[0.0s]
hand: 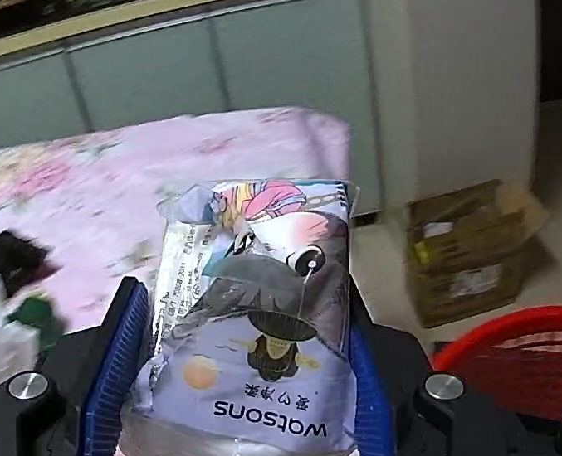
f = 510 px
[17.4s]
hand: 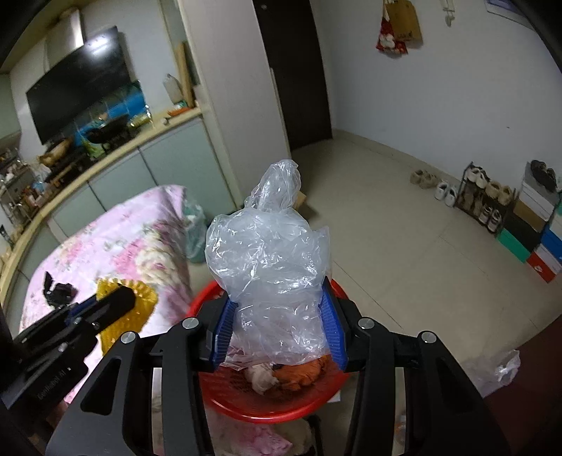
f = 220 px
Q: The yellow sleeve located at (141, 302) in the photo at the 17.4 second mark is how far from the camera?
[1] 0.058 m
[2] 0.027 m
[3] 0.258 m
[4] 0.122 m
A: [4] 0.122 m
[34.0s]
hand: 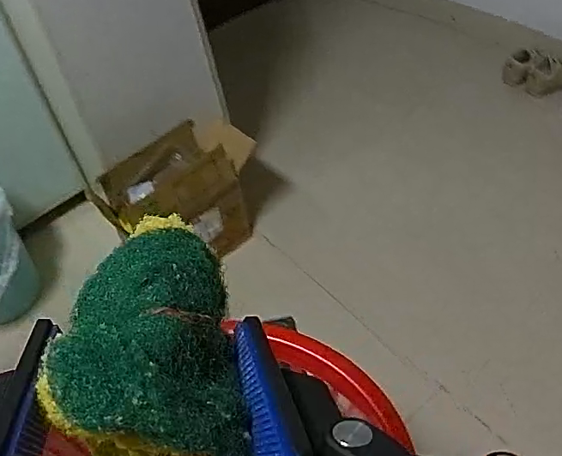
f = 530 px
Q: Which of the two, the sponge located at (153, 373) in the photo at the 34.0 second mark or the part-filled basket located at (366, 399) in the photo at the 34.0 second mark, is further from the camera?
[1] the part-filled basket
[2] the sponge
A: [1] the part-filled basket
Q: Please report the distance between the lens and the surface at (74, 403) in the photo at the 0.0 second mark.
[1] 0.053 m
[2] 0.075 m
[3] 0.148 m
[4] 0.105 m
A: [2] 0.075 m
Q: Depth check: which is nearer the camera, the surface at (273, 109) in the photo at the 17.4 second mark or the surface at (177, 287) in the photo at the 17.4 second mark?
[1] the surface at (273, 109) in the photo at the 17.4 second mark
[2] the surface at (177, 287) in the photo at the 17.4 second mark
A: [2] the surface at (177, 287) in the photo at the 17.4 second mark
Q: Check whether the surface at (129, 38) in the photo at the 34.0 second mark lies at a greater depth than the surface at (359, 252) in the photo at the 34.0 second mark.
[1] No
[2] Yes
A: [1] No
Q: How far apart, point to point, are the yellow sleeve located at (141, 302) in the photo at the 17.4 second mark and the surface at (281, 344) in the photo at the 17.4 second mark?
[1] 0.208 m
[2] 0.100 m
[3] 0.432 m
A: [2] 0.100 m
